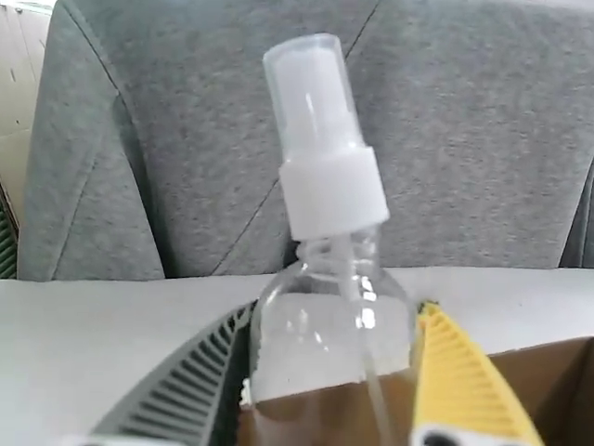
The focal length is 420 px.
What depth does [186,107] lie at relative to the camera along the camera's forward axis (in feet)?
0.85

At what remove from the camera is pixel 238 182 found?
0.28m

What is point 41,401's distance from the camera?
18.2cm

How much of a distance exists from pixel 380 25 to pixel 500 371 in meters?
0.19

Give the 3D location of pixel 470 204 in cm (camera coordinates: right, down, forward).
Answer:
(12.3, -1.4, 30.1)

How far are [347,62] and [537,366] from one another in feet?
0.60

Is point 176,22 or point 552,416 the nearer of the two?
point 552,416

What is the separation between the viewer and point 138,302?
0.826 ft

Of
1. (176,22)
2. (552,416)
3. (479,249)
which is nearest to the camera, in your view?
(552,416)

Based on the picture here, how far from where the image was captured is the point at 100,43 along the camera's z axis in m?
0.24

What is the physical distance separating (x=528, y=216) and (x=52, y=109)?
0.33 m

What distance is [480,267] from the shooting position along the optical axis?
0.32 m

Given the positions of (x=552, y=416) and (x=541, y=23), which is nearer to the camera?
(x=552, y=416)

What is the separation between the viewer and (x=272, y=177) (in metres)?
0.28

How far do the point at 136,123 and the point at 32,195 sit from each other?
0.278 feet

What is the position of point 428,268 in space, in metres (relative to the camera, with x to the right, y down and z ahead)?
(0.096, 0.033, 0.308)

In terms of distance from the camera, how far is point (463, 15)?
0.24 m

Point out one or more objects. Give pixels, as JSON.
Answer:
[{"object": "clear bottle", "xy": [329, 317]}]
